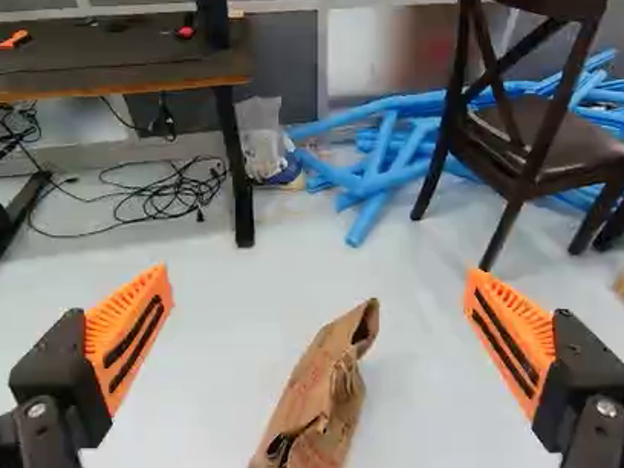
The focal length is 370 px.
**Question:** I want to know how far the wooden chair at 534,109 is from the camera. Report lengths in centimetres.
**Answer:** 110.0 centimetres.

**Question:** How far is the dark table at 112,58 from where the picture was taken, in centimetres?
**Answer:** 94.3 centimetres.

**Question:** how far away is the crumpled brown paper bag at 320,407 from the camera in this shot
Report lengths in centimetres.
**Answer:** 67.2 centimetres.

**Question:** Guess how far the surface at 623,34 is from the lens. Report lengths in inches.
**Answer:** 64.4 inches.

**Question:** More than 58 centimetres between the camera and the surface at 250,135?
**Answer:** Yes.

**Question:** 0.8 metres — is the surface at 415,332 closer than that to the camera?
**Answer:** No.

